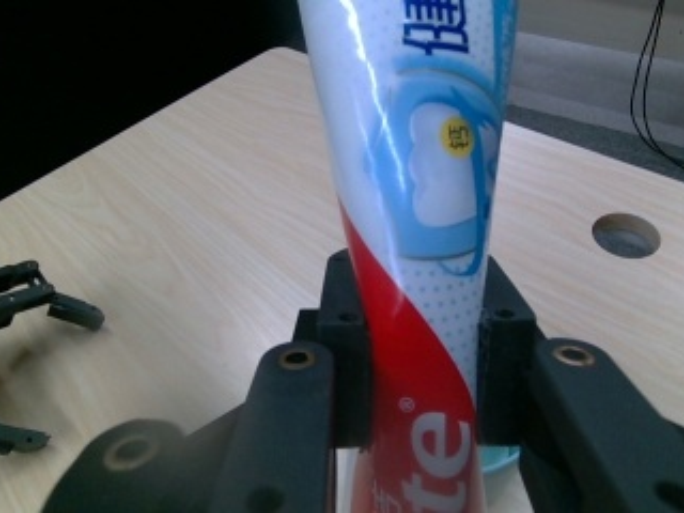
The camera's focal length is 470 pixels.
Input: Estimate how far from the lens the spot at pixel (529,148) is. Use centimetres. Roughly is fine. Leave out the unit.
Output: 45
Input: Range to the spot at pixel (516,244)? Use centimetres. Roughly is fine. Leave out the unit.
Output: 37
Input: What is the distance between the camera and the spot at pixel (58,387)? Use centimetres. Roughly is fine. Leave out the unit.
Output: 37
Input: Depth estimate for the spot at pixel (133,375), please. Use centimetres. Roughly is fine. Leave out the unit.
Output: 36
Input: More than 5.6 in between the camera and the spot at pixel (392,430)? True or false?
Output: False.
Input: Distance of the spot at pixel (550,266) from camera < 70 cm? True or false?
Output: True.
